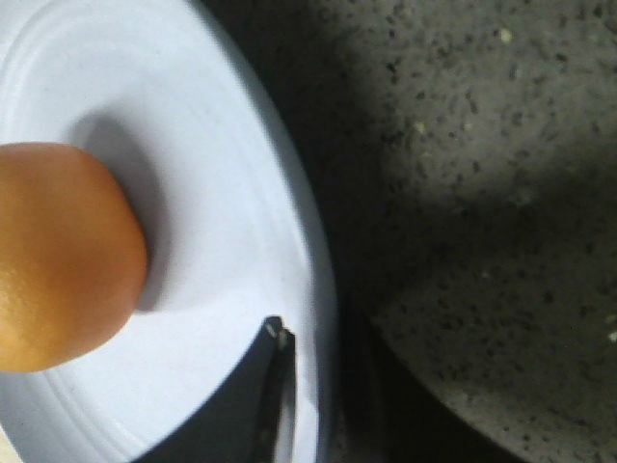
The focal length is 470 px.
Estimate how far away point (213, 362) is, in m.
0.166
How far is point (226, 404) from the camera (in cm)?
7.6
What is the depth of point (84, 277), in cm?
13.2
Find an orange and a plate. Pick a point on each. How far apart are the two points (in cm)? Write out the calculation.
Orange: at (71, 236), depth ≈ 13.2 cm
Plate: at (142, 84), depth ≈ 14.9 cm
Offset across the image ≈ 4.9 cm
Depth offset = 14.9 − 13.2 = 1.7 cm
Distance = √(offset across the image² + depth offset²) = √(4.9² + 1.7²) = 5.2 cm
